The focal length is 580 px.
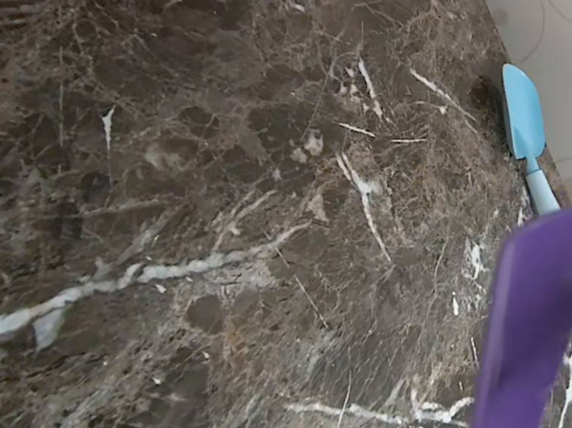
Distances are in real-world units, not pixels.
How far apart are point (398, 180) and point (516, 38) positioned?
0.324m

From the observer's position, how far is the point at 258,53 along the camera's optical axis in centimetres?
34.0

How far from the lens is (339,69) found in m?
0.379

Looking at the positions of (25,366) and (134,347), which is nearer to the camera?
(25,366)

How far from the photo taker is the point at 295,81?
352 millimetres

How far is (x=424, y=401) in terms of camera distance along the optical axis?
0.357m

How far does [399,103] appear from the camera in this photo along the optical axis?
410 millimetres

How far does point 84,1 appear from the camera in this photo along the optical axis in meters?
0.286

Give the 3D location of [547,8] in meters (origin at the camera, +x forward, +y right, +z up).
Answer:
(0.569, 0.274, 0.209)

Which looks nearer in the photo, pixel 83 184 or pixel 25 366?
pixel 25 366

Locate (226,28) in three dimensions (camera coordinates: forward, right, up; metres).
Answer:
(0.330, -0.028, 0.092)

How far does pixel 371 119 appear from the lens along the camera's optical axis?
388mm

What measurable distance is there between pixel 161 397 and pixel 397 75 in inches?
9.86

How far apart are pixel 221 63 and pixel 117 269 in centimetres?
11.1

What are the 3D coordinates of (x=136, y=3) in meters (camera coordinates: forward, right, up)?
(0.301, -0.063, 0.092)

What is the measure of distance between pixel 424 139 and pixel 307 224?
0.134 metres

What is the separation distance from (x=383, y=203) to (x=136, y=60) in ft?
0.519

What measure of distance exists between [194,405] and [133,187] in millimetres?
88

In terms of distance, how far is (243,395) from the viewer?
0.288 meters

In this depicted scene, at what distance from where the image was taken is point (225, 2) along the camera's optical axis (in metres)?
0.334
